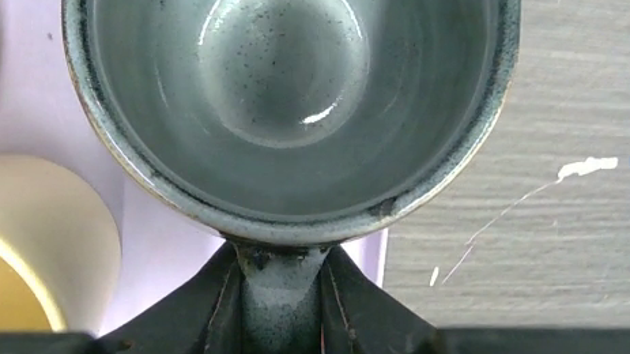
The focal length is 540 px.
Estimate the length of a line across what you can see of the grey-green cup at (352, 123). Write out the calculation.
True size: about 7.3 cm
Opposite edges: (93, 123), (493, 123)
Apparent size = 493 - 93 = 400 px
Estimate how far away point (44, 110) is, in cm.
20.3
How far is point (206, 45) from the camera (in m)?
0.127
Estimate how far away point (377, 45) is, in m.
0.128
